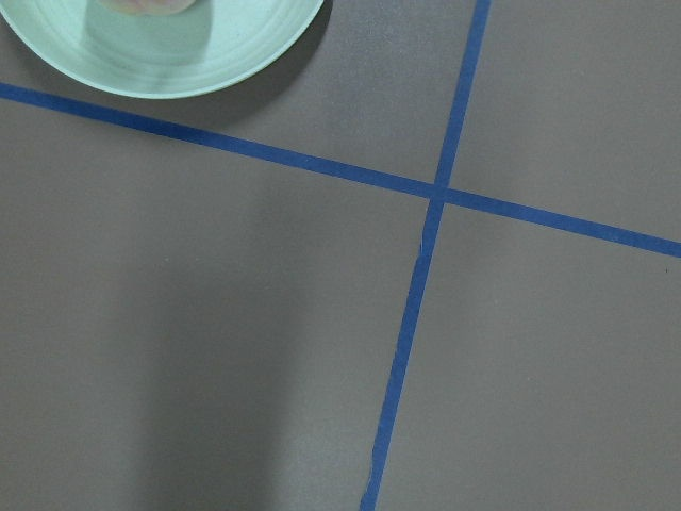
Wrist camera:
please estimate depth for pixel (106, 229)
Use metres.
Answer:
Around 0.325 m
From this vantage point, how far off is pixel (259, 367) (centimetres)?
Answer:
Around 32.6 cm
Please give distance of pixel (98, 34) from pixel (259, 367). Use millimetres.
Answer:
Around 240 mm
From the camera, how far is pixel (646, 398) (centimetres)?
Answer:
Around 33.4 cm
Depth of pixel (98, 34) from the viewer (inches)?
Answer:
Around 12.4 in
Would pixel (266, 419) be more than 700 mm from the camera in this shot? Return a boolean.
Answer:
False
